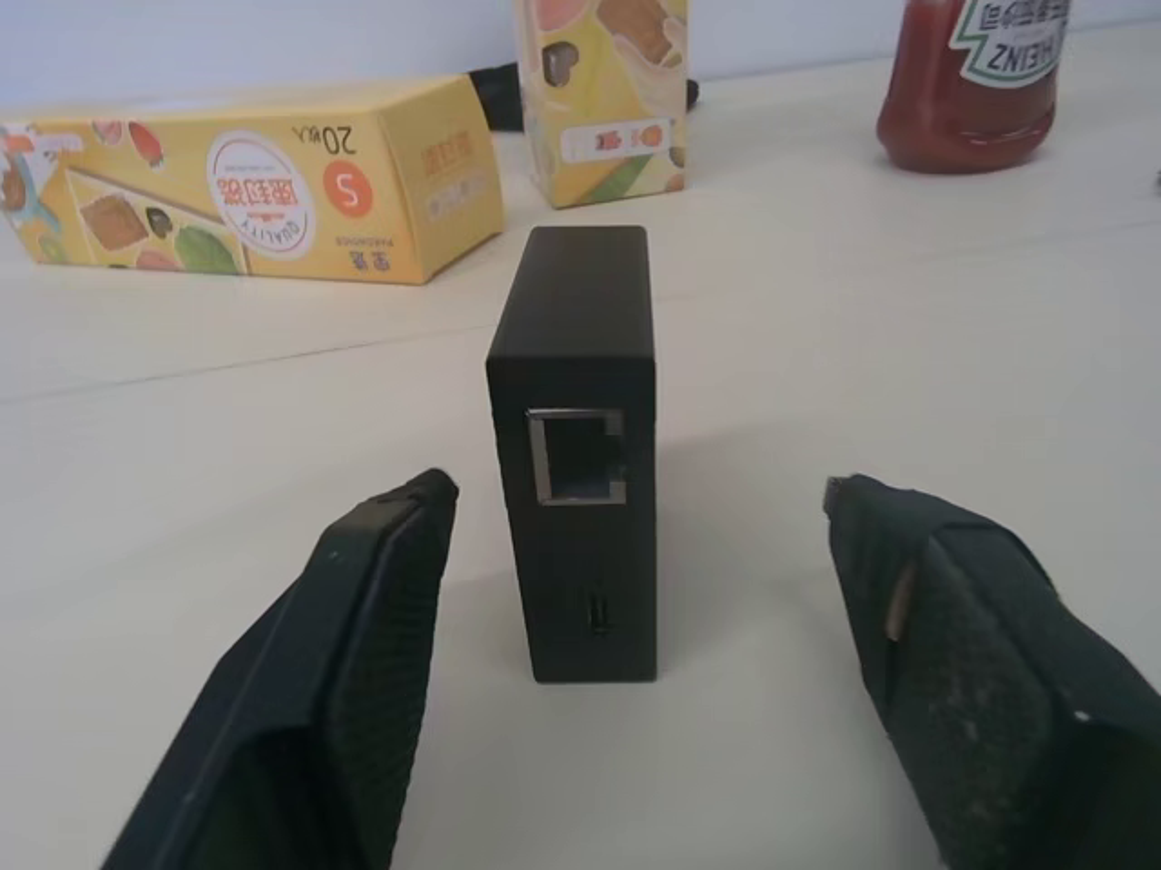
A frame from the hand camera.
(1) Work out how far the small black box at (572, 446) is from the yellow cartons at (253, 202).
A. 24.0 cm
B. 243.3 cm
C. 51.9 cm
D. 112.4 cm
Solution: A
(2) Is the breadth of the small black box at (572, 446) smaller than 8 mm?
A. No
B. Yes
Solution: A
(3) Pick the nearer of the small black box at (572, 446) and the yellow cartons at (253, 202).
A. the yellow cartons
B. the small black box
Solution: B
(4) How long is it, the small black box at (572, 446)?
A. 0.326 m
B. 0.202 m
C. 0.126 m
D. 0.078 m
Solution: D
